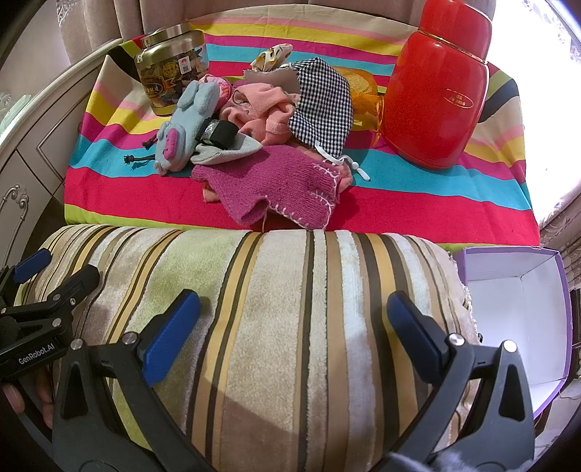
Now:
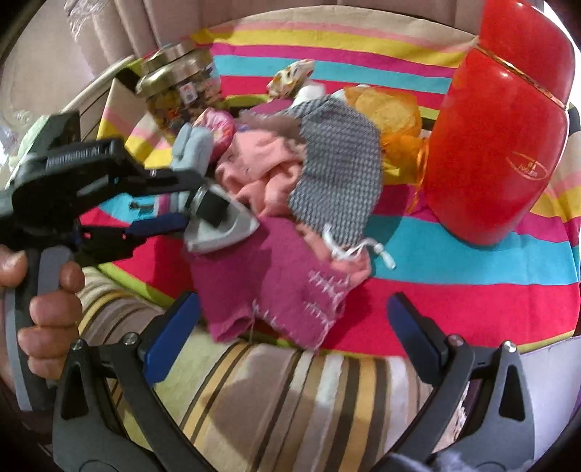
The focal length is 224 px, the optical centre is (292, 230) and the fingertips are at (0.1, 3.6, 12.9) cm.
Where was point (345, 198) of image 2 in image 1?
[328, 124]
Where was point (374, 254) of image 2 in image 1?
[352, 170]
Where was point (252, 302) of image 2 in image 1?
[264, 196]
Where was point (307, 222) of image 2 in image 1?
[303, 138]
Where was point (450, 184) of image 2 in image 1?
[403, 123]
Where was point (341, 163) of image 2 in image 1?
[324, 101]
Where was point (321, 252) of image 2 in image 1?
[315, 159]
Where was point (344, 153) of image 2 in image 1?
[327, 94]
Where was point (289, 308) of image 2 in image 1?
[297, 197]
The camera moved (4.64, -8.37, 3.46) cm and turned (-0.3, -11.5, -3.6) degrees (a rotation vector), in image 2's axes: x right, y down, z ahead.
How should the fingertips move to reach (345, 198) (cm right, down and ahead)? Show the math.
In image 1: (328, 124)
Lens distortion: too large to triangulate
Depth by eye: about 17.0 cm
Right of the camera = (x - centre x) * depth / focal length = (345 - 292) * 17.0 / 224 = 4.0 cm
Down from the camera = (y - centre y) * depth / focal length = (198 - 230) * 17.0 / 224 = -2.4 cm
Offset = (right, down, depth) - fingertips = (4.0, -2.4, 17.0) - (0.1, 3.6, 12.9) = (3.9, -6.0, 4.1) cm
Between the fingers? no
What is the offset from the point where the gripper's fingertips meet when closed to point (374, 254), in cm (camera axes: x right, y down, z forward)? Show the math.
In image 1: (352, 170)
Lens distortion: small
With the camera's turn undone = (352, 170) rotated by (0.3, 11.5, 3.6) degrees = (408, 170)
Parallax in y = 170 - 254 = -84 px
Pixels from centre = 170 - 230 = -60 px
Depth = (focal length * move down - pixels from centre * move ahead) / parallax = (224 * (-8.37) - (-60) * 3.46) / (-84) = (-1874.88 - (-207.6)) / (-84) = -1667.28 / (-84) = 19.8 cm
Right of the camera: about 7.6 cm
Down from the camera: about 2.3 cm
Offset = (right, down, depth) - fingertips = (7.6, 2.3, 19.8) - (0.1, 3.6, 12.9) = (7.5, -1.3, 6.9) cm
Between the fingers? no
